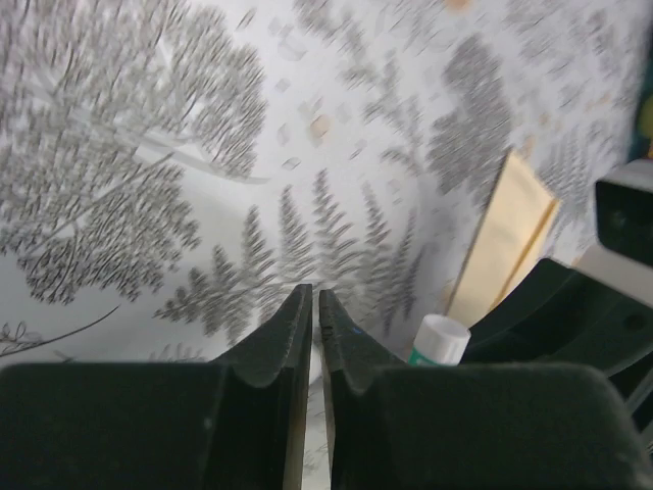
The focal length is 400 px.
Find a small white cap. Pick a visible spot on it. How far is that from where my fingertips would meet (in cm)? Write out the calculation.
Where the fingertips would meet: pixel (314, 297), depth ≈ 14.9 cm
Small white cap: pixel (443, 337), depth ≈ 15.4 cm
Forward = object depth - fingertip depth = 15.4 - 14.9 = 0.5 cm
Right of the fingertips ≈ 4.9 cm
Down from the fingertips ≈ 1.6 cm
Total distance = √(forward² + right² + down²) = √(0.5² + 4.9² + 1.6²) = 5.2 cm
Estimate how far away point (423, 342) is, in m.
0.159
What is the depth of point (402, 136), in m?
0.205
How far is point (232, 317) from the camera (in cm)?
16.6
